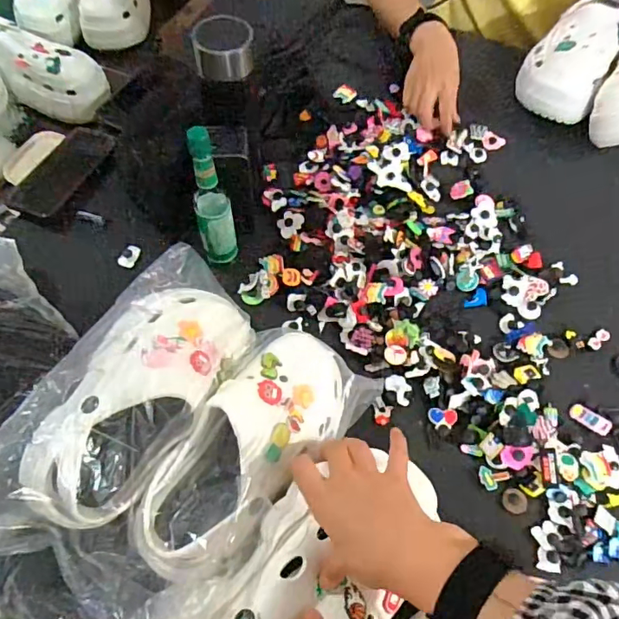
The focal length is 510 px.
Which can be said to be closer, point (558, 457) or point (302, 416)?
point (302, 416)

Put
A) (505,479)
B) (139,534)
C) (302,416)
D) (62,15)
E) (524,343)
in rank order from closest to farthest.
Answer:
(139,534), (302,416), (505,479), (524,343), (62,15)

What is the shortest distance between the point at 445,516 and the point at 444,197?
397mm

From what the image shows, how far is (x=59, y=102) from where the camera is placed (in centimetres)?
83.5

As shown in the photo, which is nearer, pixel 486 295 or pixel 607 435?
pixel 607 435

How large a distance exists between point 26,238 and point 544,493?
634 mm

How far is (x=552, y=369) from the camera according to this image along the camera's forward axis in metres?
0.564

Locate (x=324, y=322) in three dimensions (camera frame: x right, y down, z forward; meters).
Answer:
(0.017, 0.016, 0.588)

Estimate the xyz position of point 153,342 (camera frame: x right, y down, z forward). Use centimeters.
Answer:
(-13.7, 3.0, 44.2)

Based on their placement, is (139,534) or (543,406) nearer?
(139,534)

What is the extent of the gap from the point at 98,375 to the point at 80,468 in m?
0.081

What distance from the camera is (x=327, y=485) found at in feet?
1.202

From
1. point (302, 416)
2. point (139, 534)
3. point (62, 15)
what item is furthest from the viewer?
point (62, 15)

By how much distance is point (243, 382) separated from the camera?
44.9cm

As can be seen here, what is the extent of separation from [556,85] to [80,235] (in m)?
0.649

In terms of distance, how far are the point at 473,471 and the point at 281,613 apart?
24.7cm

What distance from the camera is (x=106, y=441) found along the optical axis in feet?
1.289

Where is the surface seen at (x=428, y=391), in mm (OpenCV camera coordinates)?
(128, 89, 541)

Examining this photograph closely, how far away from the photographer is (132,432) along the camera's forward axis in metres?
0.398

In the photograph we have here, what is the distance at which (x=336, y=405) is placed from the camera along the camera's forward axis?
48.2 centimetres

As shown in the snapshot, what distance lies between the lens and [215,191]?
0.540 m

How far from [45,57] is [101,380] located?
635mm

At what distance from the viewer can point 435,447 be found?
0.520m
